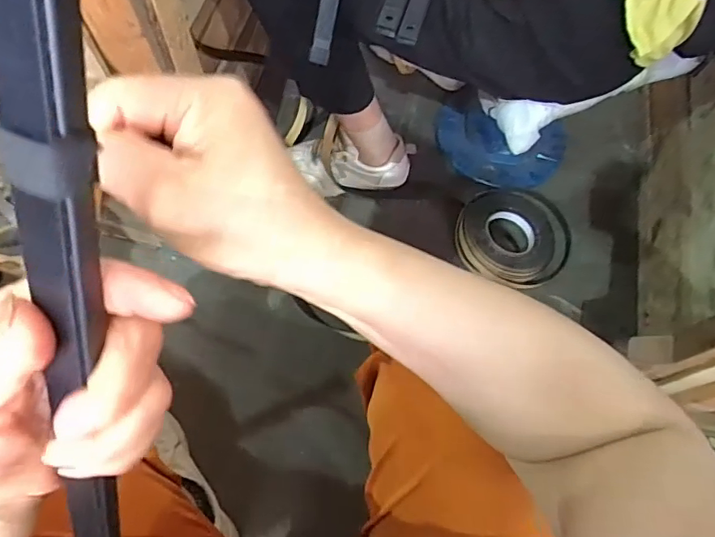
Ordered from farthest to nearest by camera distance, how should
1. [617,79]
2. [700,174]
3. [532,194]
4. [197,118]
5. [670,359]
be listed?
[532,194] → [700,174] → [670,359] → [617,79] → [197,118]

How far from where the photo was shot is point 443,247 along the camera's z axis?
2.683 ft

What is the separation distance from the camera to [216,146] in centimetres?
18.5

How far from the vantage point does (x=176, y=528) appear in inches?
14.99

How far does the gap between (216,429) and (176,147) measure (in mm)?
594

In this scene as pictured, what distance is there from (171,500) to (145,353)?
0.260 metres

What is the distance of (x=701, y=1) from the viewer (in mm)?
450

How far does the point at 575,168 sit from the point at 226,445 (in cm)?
73.0

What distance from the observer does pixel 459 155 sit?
0.902 meters

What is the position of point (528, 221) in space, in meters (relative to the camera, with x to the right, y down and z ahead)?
(0.275, -0.076, 0.841)

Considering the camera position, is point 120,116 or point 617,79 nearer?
point 120,116

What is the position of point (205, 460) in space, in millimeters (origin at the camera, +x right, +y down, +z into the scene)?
(-204, 257, 704)

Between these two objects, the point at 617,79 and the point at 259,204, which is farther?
the point at 617,79

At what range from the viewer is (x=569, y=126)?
927 mm

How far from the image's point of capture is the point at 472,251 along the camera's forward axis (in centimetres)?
80.7

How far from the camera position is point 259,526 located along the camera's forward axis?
2.251 feet

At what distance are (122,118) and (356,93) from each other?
0.559 metres

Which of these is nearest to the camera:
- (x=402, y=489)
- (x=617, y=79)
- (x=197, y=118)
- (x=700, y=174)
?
(x=197, y=118)

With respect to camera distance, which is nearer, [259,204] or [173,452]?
[259,204]

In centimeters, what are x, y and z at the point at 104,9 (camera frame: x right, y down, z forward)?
(-20.4, -20.9, 42.3)

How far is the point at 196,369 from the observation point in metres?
0.722

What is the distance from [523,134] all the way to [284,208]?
0.526 m

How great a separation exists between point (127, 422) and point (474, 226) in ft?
2.283
